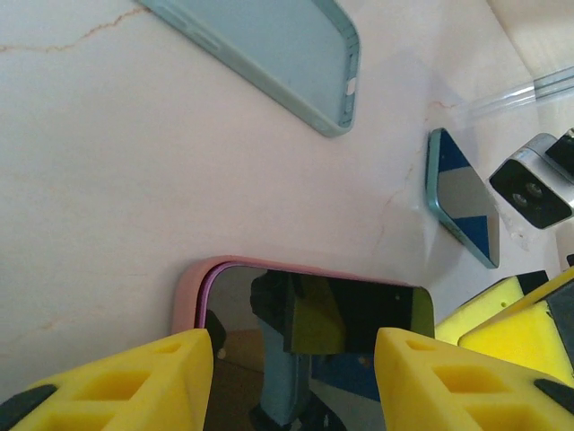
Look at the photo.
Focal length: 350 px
> Is point x=491, y=329 or is point x=407, y=189 the farther one from the camera?
Point x=407, y=189.
> Figure out the depth difference between the cased phone at x=314, y=305 and the closer point x=146, y=286
Approximately 3.0 centimetres.
> Figure out whether point x=525, y=398 or point x=185, y=52 is nearer the camera.
Point x=525, y=398.
> Which is nearer to us in this shot, point x=173, y=392 or point x=268, y=164?
Point x=173, y=392.
